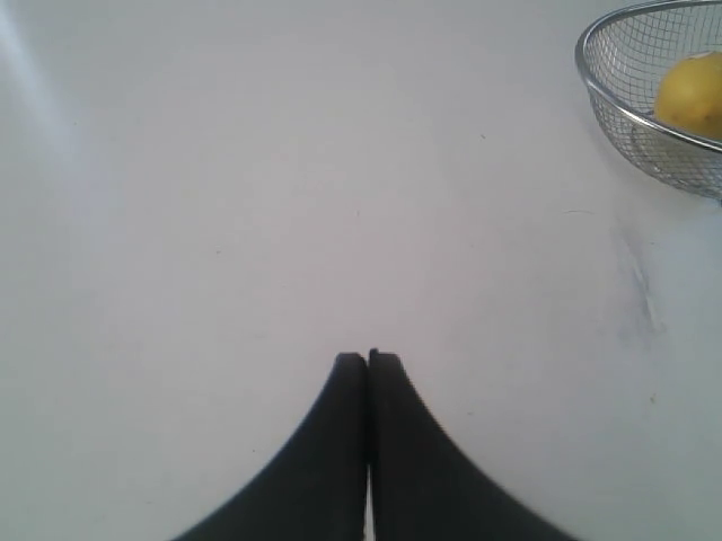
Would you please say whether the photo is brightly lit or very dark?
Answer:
Fairly brightly lit
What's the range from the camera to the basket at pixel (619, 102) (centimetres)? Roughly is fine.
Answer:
32 cm
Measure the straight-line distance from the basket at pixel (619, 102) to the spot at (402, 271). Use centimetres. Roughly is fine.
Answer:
16 cm
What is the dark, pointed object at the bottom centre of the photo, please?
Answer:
The gripper's jaws
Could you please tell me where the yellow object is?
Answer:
In the wire basket
